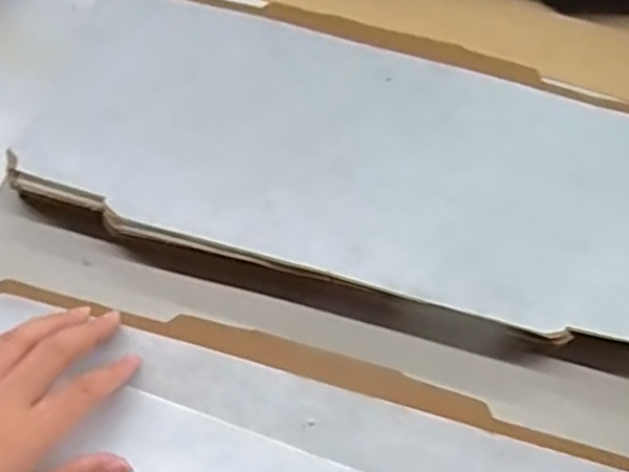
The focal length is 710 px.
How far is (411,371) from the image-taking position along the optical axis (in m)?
0.427

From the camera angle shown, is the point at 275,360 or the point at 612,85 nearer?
the point at 275,360

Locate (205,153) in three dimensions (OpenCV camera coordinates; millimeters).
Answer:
(-71, -54, 470)

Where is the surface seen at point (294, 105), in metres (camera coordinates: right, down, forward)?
(-0.014, -0.088, 0.484)

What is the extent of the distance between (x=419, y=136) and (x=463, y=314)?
122 millimetres

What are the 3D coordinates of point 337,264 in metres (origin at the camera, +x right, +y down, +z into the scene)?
(0.014, 0.018, 0.429)

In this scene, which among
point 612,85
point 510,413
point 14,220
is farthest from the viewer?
point 612,85

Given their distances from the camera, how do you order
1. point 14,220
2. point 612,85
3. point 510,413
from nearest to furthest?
1. point 510,413
2. point 14,220
3. point 612,85

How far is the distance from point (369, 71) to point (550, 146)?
135 millimetres

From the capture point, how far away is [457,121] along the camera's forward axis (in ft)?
1.539

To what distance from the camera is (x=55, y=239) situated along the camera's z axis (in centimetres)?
46.3

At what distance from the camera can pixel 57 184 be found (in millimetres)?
457

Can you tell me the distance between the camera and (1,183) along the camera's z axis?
0.477 meters

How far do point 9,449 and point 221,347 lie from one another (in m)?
0.135

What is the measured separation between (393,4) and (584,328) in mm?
303

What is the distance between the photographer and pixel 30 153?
18.27 inches

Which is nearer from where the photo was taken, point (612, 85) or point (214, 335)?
point (214, 335)

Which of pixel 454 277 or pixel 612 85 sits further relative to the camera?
pixel 612 85

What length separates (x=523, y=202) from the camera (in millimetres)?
442

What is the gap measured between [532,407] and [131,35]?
0.366m

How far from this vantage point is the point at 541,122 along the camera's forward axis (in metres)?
0.461

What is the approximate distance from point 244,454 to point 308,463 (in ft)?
0.120

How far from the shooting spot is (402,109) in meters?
0.478
